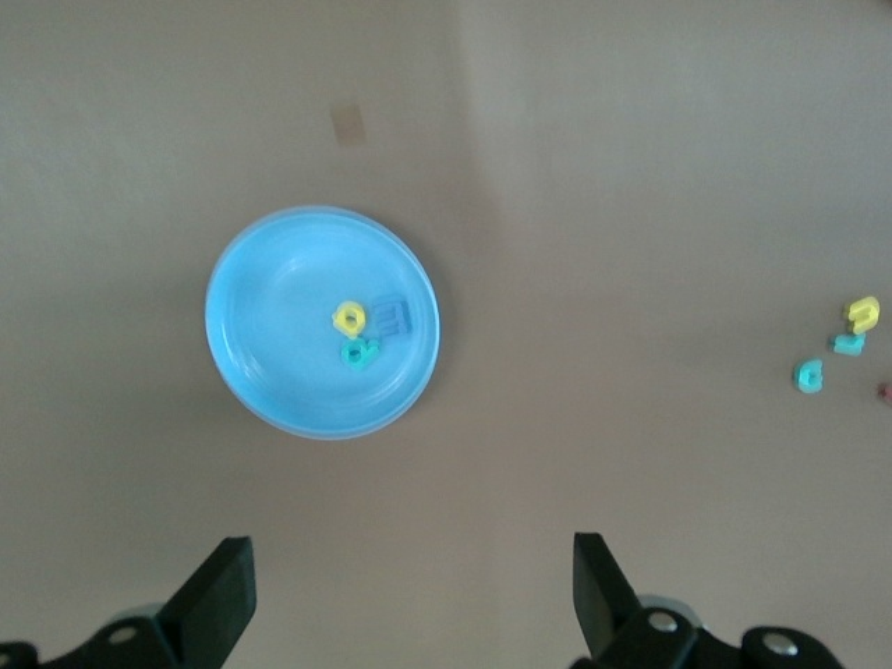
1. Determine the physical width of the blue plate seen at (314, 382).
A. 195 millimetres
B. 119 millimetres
A
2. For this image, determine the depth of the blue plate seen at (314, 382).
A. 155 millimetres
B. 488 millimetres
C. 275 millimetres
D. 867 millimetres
B
